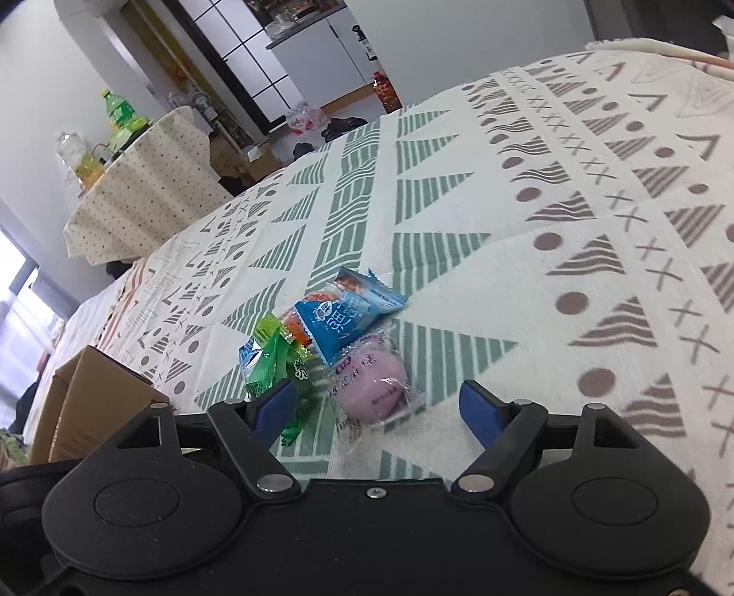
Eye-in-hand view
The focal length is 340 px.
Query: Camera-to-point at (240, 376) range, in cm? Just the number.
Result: 24.2
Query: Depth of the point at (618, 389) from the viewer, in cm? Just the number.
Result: 11.5
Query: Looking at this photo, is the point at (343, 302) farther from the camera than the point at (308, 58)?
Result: nope
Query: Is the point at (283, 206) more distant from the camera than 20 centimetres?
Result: yep
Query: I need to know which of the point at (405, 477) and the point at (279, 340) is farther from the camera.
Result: point at (279, 340)
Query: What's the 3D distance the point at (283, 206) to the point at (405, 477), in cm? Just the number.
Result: 37.3
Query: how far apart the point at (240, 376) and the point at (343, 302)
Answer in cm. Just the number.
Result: 11.2
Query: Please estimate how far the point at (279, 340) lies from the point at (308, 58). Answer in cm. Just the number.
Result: 259.5
